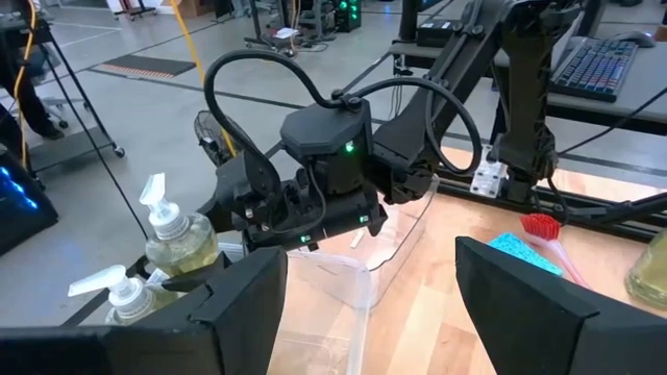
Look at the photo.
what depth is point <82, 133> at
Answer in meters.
Close to 2.626 m.
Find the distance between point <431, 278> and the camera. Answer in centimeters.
I'd estimate 54.0 cm.
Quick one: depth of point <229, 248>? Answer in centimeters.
Approximately 34.2 cm.
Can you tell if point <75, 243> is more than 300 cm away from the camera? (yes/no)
no
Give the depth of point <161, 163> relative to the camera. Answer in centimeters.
Point <161, 163> sits about 246.6 cm away.
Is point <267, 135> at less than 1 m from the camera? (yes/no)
no
